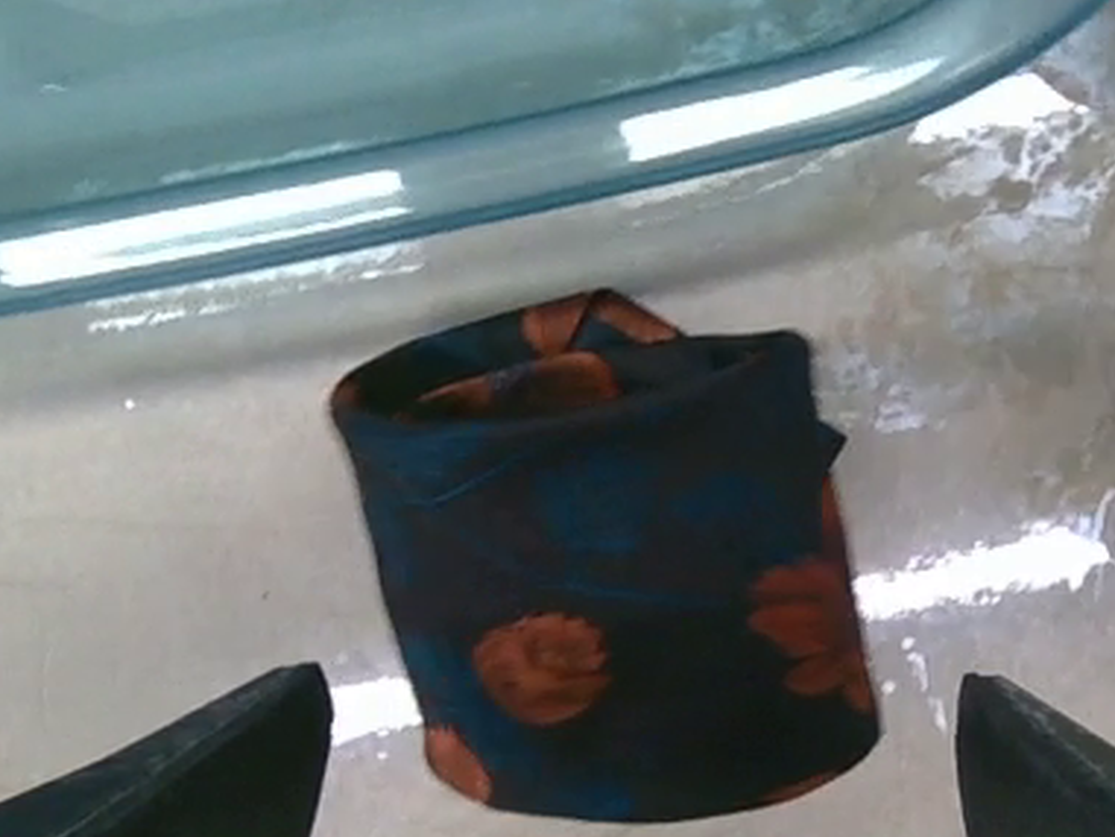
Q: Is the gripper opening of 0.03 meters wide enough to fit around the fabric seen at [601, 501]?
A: No
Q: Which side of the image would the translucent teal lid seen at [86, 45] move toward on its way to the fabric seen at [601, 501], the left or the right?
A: Right
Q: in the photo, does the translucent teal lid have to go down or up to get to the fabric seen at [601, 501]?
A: Down
